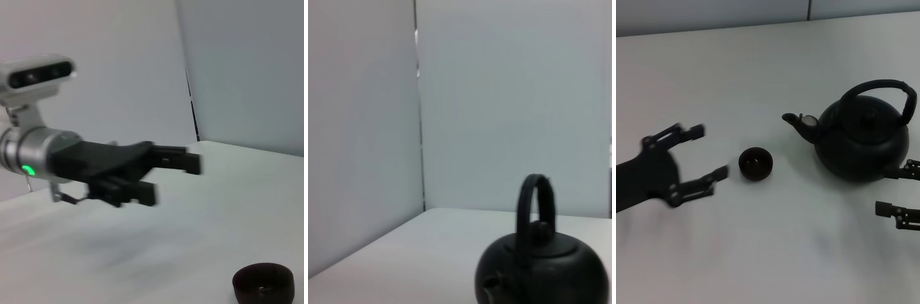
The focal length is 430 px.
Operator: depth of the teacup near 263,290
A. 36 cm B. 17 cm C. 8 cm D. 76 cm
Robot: A. 36 cm
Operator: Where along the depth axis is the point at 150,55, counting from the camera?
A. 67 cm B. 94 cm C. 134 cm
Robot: B. 94 cm
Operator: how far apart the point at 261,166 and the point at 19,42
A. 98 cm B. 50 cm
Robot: B. 50 cm
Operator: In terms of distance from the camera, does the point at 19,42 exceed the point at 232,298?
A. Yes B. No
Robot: A. Yes
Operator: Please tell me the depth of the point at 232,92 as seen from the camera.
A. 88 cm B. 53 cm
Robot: A. 88 cm
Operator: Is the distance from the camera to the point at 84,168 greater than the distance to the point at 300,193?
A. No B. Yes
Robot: A. No
